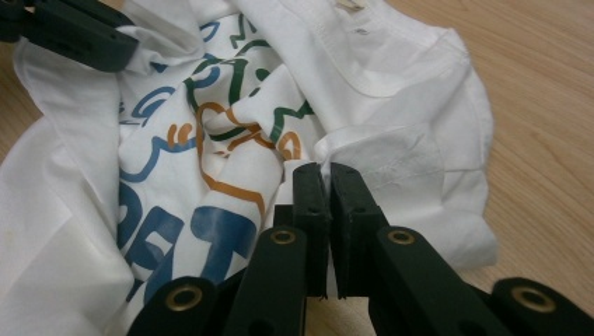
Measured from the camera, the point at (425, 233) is 10.9 cm away.
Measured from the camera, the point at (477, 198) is 12.8 cm away.
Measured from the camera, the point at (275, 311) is 4.9 cm away.
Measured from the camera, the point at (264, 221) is 11.5 cm away.
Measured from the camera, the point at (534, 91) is 16.2 cm away.
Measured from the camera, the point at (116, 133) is 14.4 cm away.
